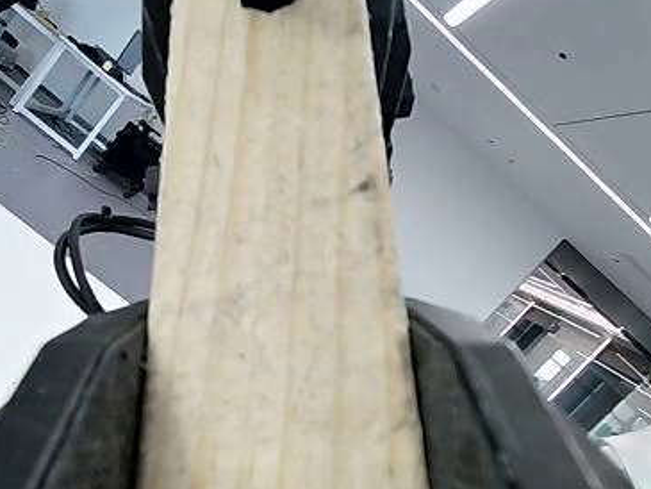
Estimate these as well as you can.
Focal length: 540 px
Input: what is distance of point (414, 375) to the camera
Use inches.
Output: 3.2
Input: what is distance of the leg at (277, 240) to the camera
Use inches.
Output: 3.6
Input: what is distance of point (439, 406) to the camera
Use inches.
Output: 2.9
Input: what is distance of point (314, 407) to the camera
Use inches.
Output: 3.1
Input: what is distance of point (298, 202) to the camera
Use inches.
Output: 3.7
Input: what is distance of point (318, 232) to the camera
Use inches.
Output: 3.6
